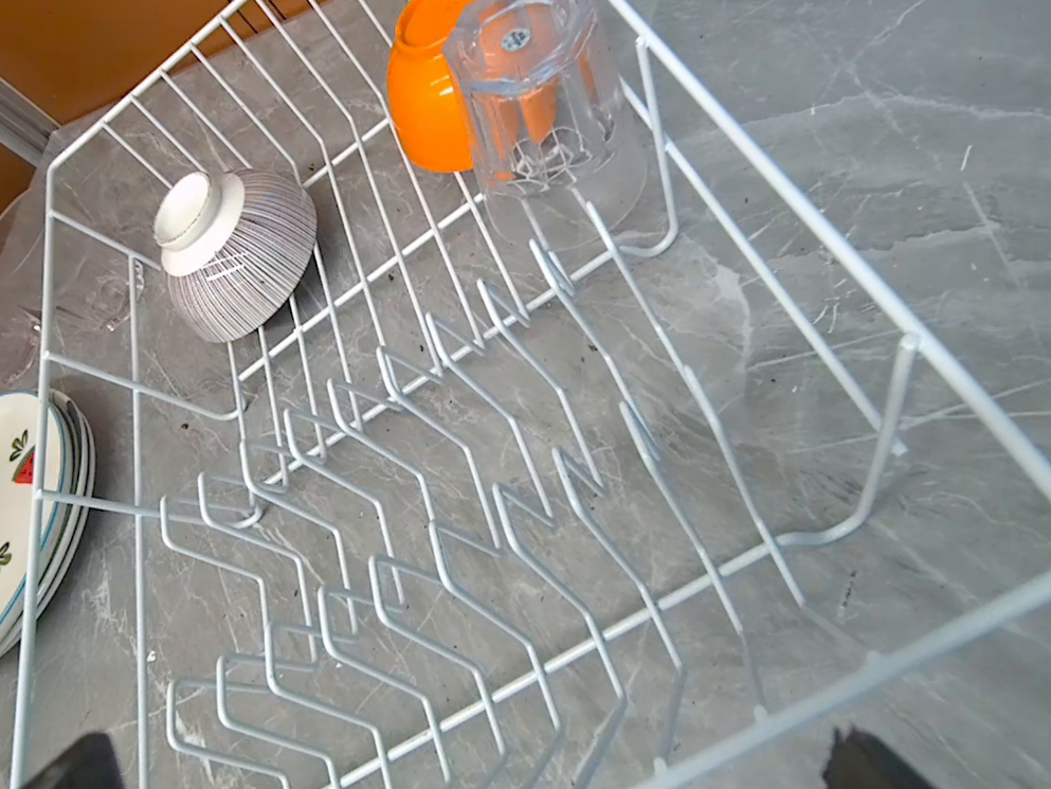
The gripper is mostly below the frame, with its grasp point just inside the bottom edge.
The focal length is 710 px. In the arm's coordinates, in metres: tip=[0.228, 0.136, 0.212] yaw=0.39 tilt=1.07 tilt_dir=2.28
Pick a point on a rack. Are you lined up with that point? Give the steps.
Rack: pixel (542, 490)
Where the gripper would land if lowered straight down: (749, 783)
Gap right in the image: about -0.069 m
Gap up in the image: about 0.112 m
Image right, in the arm's axes = (cos(yaw), sin(yaw)) = (cos(0.39), sin(0.39)) = (0.925, 0.380)
Image up, in the arm's axes = (-sin(yaw), cos(yaw)) = (-0.380, 0.925)
Move = gap right * image right + gap up * image up = -0.069 * (0.925, 0.380) + 0.112 * (-0.380, 0.925) = (-0.106, 0.077) m
Target = tip + move = (0.228, 0.136) + (-0.106, 0.077) = (0.122, 0.213) m
Distance to move = sqrt((-0.106)^2 + 0.077^2) = 0.131 m
Lined up (within 0.02 m)? 0.131 >= 0.02, so no
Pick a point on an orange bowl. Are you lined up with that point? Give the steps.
Orange bowl: pixel (429, 114)
Where the gripper would land if lowered straight down: (749, 783)
Gap right in the image: about -0.102 m
Gap up in the image: about 0.305 m
Image right, in the arm's axes = (cos(yaw), sin(yaw)) = (cos(0.39), sin(0.39)) = (0.925, 0.380)
Image up, in the arm's axes = (-sin(yaw), cos(yaw)) = (-0.380, 0.925)
Move = gap right * image right + gap up * image up = -0.102 * (0.925, 0.380) + 0.305 * (-0.380, 0.925) = (-0.210, 0.243) m
Target = tip + move = (0.228, 0.136) + (-0.210, 0.243) = (0.018, 0.379) m
Distance to move = sqrt((-0.210)^2 + 0.243^2) = 0.321 m
Lined up (within 0.02 m)? 0.321 >= 0.02, so no
